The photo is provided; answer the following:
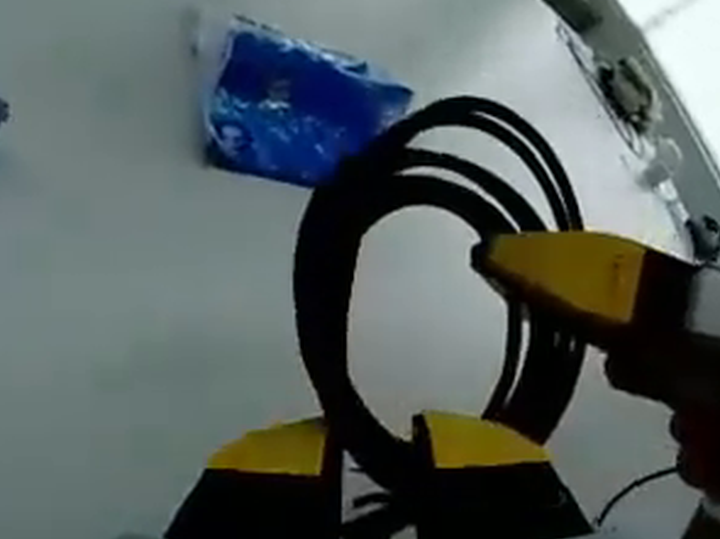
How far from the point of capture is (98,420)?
0.477ft

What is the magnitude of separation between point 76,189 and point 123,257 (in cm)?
3.1

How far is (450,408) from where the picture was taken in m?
0.26

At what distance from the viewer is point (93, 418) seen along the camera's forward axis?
0.14 metres

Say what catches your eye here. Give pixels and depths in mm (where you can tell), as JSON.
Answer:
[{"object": "black cable coil", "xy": [423, 257]}, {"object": "blue wipes packet", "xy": [289, 98], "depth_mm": 259}, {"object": "white table", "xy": [96, 342], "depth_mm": 155}]

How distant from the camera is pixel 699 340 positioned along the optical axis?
0.435ft

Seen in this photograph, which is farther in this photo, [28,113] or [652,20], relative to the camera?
[652,20]

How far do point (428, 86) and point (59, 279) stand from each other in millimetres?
345

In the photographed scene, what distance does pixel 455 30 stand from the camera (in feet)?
1.75

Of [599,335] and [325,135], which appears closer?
[599,335]

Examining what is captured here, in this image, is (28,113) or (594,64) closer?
(28,113)

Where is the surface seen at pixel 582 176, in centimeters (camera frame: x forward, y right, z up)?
(63.5, 29.5, 11.7)

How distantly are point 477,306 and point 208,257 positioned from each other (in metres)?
0.18

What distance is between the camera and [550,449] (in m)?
0.31

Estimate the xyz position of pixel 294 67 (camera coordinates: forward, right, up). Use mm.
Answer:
(251, -35, 104)

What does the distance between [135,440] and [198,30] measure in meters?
0.21

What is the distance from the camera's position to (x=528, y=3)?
100.1 cm

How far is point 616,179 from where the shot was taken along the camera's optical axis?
2.622ft
